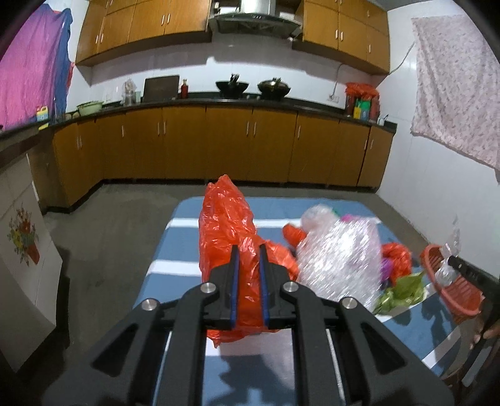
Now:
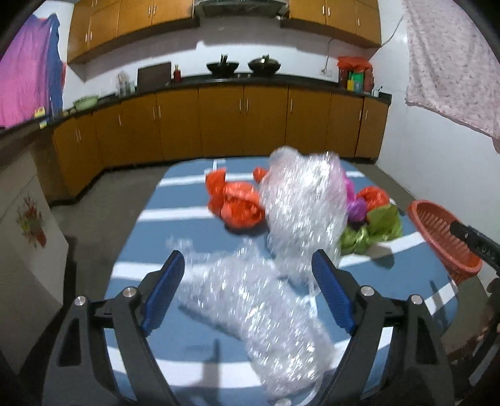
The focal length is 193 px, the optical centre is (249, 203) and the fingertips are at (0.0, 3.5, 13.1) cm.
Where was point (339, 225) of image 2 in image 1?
[375, 296]
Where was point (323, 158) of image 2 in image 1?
[362, 226]
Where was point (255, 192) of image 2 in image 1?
[291, 259]
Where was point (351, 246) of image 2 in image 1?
[378, 308]
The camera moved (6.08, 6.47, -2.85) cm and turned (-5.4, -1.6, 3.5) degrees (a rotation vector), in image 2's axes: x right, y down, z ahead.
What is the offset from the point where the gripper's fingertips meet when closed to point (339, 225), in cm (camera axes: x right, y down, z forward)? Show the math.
Match in image 1: (375, 296)
Lens distortion: too large to triangulate
Depth by eye ≈ 22.0 cm
Right of the camera ≈ 11.3 cm
Down from the camera ≈ 2.8 cm
From the fingertips = (right, down, depth) - fingertips = (11.3, 2.8, 22.0) - (0.0, 3.5, 13.1) = (11.3, -0.7, 8.9) cm
Between the fingers? no
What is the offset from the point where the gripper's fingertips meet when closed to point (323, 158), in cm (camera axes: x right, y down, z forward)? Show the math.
Match in image 1: (362, 226)
Lens distortion: too large to triangulate
Depth by eye ≈ 26.5 cm
Right of the camera ≈ 11.1 cm
Down from the camera ≈ -6.6 cm
From the fingertips = (right, down, depth) - fingertips = (11.1, -6.6, 26.5) - (0.0, 3.5, 13.1) = (11.1, -10.1, 13.4) cm
Between the fingers? no
